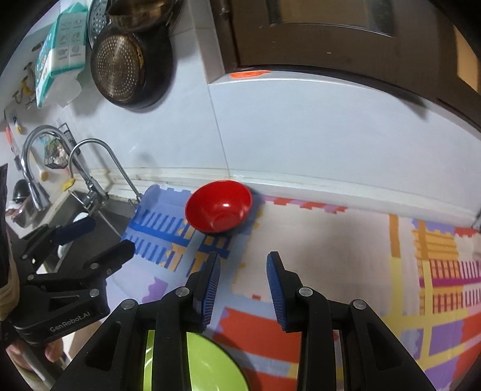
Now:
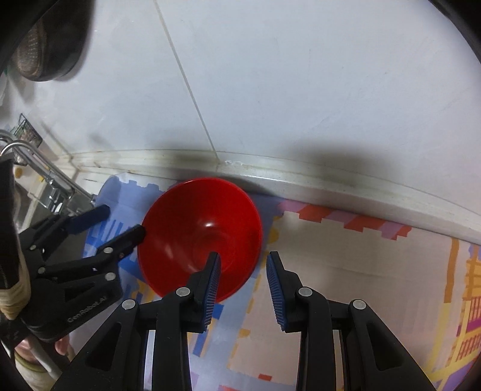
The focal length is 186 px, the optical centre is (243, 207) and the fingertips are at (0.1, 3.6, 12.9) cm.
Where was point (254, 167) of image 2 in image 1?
[250, 178]
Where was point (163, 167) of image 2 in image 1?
[193, 179]
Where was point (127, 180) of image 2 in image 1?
[166, 188]
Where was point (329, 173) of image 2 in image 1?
[299, 179]
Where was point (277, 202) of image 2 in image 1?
[263, 197]
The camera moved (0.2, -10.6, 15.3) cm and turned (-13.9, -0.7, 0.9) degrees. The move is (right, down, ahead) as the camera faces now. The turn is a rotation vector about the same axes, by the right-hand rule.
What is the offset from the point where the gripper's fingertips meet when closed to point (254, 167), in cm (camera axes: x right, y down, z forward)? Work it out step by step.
In image 1: (250, 178)
Lens distortion: small
With the camera's turn undone = (250, 178) rotated by (13.9, 0.7, -0.9) degrees = (252, 129)
Disparity in y = 129 − 167 = -38 px
Pixels from centre = 129 − 207 = -78 px
Depth = (focal length × move down − pixels from centre × move ahead) ÷ disparity = (186 × (-10.6) − (-78) × 15.3) ÷ (-38) = (-1971.6 − (-1193.4)) ÷ (-38) = -778.2 ÷ (-38) = 20.5 cm
Right of the camera = (x − centre x) × depth ÷ focal length = (254 − 243) × 20.5 ÷ 186 = 1.2 cm
Down from the camera = (y − centre y) × depth ÷ focal length = (167 − 207) × 20.5 ÷ 186 = -4.4 cm
From the fingertips = (right, down, depth) − fingertips = (1.2, -4.4, 20.5) − (0.1, 3.6, 12.9) = (1.1, -8.0, 7.6) cm
Would the fingertips close on that exact spot? no
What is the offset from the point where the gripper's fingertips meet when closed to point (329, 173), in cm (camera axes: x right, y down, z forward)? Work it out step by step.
In image 1: (299, 179)
Lens distortion: small
With the camera's turn undone = (299, 179) rotated by (13.9, 0.7, -0.9) degrees = (305, 129)
Disparity in y = 129 − 173 = -44 px
Pixels from centre = 129 − 207 = -78 px
Depth = (focal length × move down − pixels from centre × move ahead) ÷ disparity = (186 × (-10.6) − (-78) × 15.3) ÷ (-44) = (-1971.6 − (-1193.4)) ÷ (-44) = -778.2 ÷ (-44) = 17.7 cm
Right of the camera ≈ 9.0 cm
Down from the camera ≈ -3.5 cm
From the fingertips = (right, down, depth) − fingertips = (9.0, -3.5, 17.7) − (0.1, 3.6, 12.9) = (8.9, -7.1, 4.8) cm
Would the fingertips close on that exact spot? no
